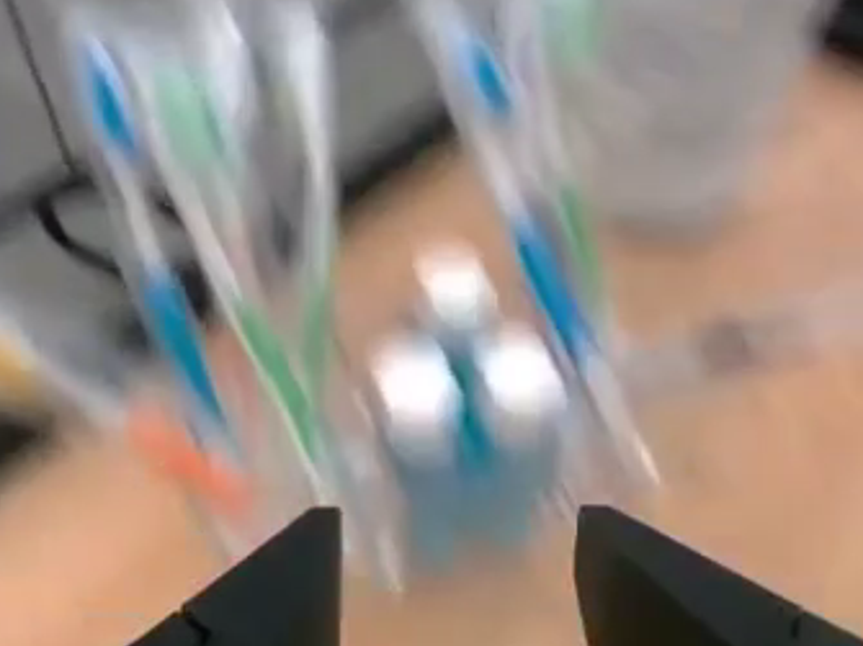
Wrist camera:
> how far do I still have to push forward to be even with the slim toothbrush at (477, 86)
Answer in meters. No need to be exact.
About 0.13m.
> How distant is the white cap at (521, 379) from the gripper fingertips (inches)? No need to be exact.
About 5in.
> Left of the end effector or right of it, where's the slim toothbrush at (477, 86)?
Right.
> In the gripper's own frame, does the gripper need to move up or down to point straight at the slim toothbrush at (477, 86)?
Up.
